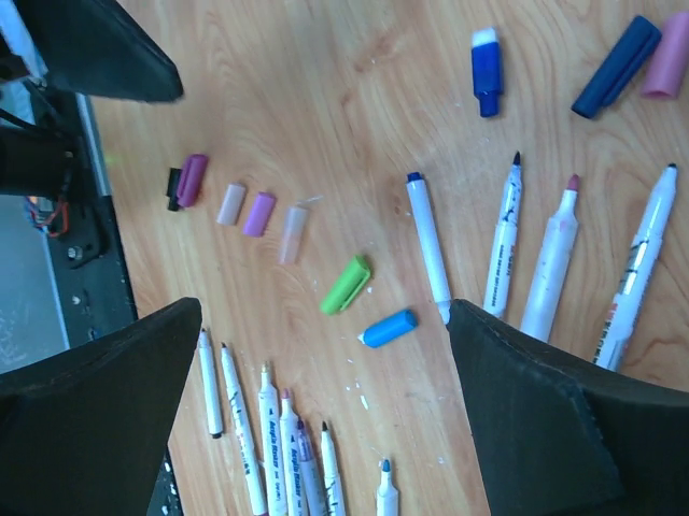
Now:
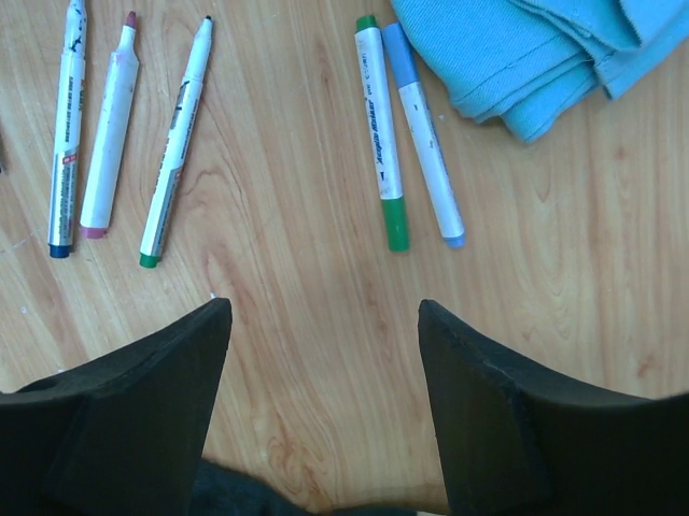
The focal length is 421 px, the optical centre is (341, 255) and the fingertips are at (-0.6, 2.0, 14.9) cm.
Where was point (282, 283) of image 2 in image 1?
out of view
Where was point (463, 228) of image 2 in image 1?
out of view
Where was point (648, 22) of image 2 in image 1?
out of view
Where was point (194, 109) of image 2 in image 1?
[651, 270]
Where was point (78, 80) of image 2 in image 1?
[508, 247]
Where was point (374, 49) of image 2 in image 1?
out of view
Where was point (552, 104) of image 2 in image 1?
out of view
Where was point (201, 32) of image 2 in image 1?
[663, 184]
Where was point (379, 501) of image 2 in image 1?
out of view
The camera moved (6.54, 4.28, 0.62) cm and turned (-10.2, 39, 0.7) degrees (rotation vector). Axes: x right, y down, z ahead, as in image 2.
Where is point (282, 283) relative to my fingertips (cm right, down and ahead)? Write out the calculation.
Same point in image 1: out of view, so can't triangulate
Depth ~ 24.2 cm
Right of the camera = (x - centre x) * depth / focal length = (282 - 341) * 24.2 / 421 = -3.4 cm
Down from the camera = (y - centre y) * depth / focal length = (283 - 255) * 24.2 / 421 = 1.6 cm
From the fingertips = (right, down, depth) - fingertips = (-3.4, 1.6, 24.2) - (-0.6, 2.0, 14.9) = (-2.8, -0.4, 9.3) cm
Between the fingers? no
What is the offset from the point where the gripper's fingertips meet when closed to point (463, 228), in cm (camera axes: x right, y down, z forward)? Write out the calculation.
Same point in image 1: out of view, so can't triangulate
Depth ~ 23.8 cm
Right of the camera = (x - centre x) * depth / focal length = (463 - 341) * 23.8 / 421 = 6.9 cm
Down from the camera = (y - centre y) * depth / focal length = (228 - 255) * 23.8 / 421 = -1.5 cm
From the fingertips = (right, down, depth) - fingertips = (6.9, -1.5, 23.8) - (-0.6, 2.0, 14.9) = (7.5, -3.5, 8.9) cm
Between the fingers? no
